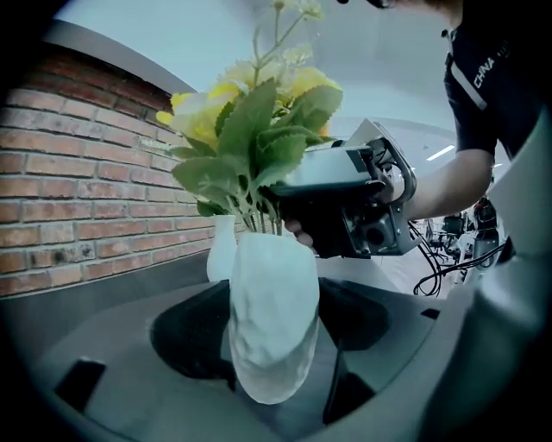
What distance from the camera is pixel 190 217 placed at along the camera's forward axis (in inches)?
21.00

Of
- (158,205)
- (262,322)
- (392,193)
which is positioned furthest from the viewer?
(158,205)

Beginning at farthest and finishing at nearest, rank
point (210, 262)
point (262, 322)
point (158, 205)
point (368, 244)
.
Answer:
point (158, 205)
point (210, 262)
point (368, 244)
point (262, 322)

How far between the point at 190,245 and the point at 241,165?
607 mm

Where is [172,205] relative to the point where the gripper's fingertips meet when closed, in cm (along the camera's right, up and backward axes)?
(-42.6, 11.1, -34.0)

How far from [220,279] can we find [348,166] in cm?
35.3

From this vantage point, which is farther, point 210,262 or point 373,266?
point 373,266

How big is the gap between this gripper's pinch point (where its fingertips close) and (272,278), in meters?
0.06

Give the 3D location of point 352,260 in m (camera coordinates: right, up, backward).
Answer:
(0.373, -0.200, -0.563)

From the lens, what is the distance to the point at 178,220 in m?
0.48

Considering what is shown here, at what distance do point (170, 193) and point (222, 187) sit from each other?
527mm

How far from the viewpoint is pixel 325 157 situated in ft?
0.31

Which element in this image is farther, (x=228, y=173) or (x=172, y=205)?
(x=172, y=205)

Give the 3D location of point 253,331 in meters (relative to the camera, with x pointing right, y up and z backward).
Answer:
(-0.011, -0.056, -0.052)

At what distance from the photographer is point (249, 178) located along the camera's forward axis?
0.09 metres

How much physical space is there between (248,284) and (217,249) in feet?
0.98

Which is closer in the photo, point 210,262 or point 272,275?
point 272,275

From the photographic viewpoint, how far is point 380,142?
0.340ft

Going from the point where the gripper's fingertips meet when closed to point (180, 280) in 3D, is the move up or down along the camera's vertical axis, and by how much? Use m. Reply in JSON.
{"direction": "down", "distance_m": 0.134}

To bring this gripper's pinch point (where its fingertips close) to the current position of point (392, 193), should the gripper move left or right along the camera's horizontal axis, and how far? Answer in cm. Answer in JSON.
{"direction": "right", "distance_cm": 11.5}

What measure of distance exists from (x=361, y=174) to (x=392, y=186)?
5.1cm

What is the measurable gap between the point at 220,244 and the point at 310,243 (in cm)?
26.6

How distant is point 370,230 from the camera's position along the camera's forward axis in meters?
0.12

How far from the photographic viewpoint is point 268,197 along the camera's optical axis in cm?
10.1

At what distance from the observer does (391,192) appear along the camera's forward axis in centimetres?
10.8

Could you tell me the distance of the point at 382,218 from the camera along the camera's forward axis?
0.368 ft

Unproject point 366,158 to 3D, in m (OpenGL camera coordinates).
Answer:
(0.093, 0.062, -0.109)
